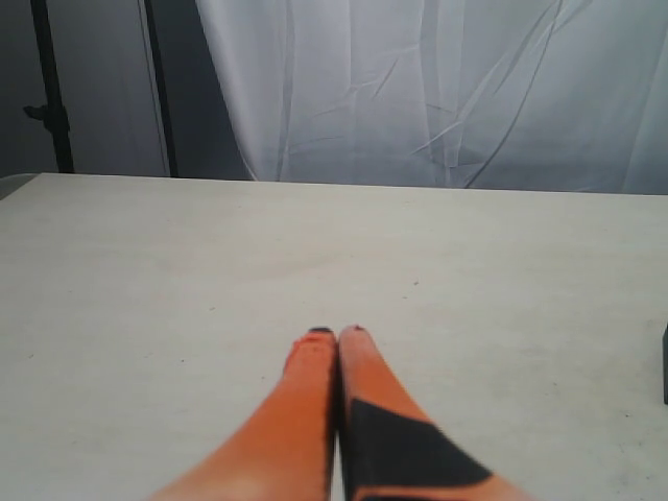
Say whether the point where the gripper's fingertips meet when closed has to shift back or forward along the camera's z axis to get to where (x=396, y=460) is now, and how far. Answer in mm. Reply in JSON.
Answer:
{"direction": "back", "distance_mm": 52}

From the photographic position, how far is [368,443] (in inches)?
2.87

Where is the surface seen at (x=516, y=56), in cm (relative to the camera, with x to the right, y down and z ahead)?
(24.4, -22.7, 68.9)

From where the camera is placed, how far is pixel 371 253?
0.539 metres

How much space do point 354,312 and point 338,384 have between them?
349mm

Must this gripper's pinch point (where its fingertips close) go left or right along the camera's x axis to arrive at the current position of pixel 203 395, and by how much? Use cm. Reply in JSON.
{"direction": "left", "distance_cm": 9.3}

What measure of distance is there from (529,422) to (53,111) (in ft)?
2.356

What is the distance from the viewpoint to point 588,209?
25.40 inches

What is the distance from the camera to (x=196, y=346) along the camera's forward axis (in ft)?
1.336

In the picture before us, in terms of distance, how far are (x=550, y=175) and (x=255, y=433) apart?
779 millimetres

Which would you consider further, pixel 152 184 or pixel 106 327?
pixel 152 184

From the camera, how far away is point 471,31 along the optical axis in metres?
0.678

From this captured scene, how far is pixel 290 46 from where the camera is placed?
699mm

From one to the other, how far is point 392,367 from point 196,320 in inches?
6.64

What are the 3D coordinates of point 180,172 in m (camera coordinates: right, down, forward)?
(-0.322, -0.115, 1.087)

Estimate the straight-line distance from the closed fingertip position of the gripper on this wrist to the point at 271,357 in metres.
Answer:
0.290

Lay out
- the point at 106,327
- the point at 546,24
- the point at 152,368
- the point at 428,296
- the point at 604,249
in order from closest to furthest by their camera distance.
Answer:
the point at 152,368 → the point at 106,327 → the point at 428,296 → the point at 604,249 → the point at 546,24

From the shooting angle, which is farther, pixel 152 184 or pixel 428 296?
pixel 152 184

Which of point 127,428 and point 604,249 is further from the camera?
point 604,249

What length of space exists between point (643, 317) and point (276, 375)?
32.2 cm

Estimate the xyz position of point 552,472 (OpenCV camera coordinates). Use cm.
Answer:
(13.4, 14.9, 31.6)

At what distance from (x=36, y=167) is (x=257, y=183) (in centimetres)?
59.6

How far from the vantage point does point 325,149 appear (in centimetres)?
76.5

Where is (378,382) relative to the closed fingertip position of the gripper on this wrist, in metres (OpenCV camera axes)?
(0.006, -0.005, -0.029)

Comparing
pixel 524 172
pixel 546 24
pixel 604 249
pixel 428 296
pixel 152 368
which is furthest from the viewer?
pixel 524 172

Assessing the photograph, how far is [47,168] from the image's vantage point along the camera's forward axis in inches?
40.54

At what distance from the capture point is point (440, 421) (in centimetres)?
34.7
